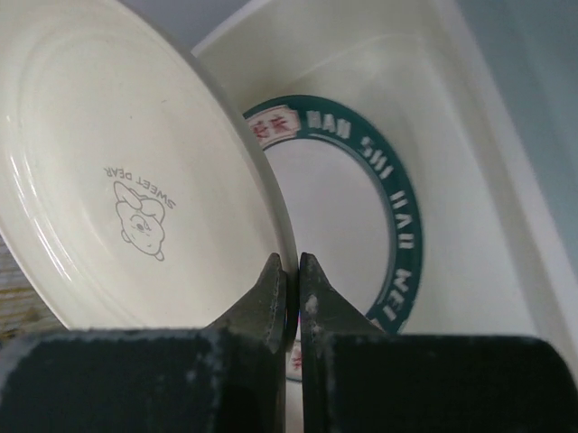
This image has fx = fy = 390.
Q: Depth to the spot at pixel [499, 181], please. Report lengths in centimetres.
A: 20.9
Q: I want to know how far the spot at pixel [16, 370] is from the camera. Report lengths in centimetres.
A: 3.4
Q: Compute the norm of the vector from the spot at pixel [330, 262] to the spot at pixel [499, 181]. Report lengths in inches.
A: 4.7
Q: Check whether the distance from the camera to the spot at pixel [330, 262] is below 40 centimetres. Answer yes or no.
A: Yes
